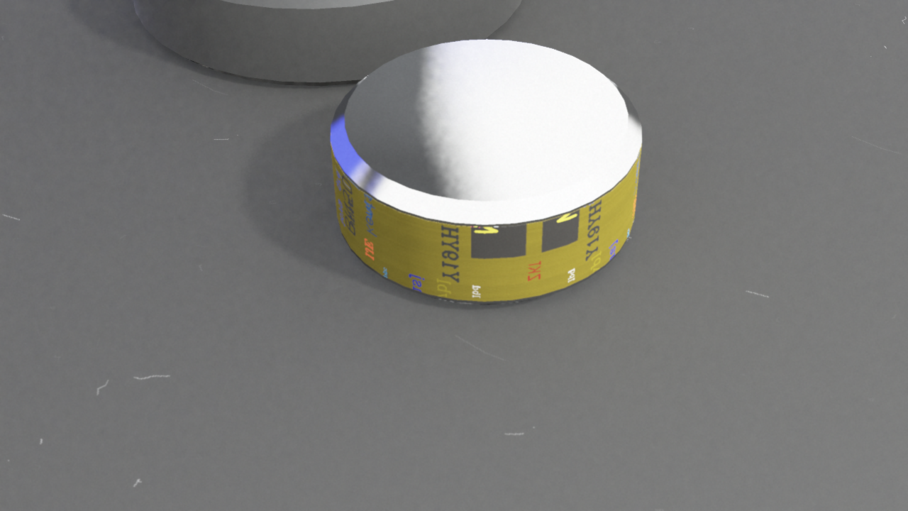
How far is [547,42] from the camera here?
45.0 centimetres

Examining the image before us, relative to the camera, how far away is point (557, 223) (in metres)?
0.332

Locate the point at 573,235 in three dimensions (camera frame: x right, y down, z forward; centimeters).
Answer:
(3.1, -0.5, 33.7)

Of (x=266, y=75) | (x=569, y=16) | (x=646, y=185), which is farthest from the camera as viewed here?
(x=569, y=16)

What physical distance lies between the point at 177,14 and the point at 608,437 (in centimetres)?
21.0

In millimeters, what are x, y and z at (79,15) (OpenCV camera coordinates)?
(-134, -85, 468)

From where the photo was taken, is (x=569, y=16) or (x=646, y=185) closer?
(x=646, y=185)

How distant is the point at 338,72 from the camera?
1.392 feet

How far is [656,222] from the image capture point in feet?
1.233

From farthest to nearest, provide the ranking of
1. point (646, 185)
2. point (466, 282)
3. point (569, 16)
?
point (569, 16) → point (646, 185) → point (466, 282)

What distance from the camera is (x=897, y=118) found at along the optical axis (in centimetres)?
41.4

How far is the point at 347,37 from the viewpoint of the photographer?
1.366 feet

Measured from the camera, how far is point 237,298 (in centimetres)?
35.3

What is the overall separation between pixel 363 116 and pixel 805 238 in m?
0.129

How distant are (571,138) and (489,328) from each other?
55 mm

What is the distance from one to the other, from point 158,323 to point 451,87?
0.103m

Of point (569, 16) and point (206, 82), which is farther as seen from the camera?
point (569, 16)

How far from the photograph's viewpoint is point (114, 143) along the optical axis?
1.340ft

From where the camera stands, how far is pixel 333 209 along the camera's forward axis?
1.253ft

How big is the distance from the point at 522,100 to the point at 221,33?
11.5 centimetres

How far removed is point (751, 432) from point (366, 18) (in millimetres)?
182

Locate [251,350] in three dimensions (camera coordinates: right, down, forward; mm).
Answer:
(-52, 25, 338)
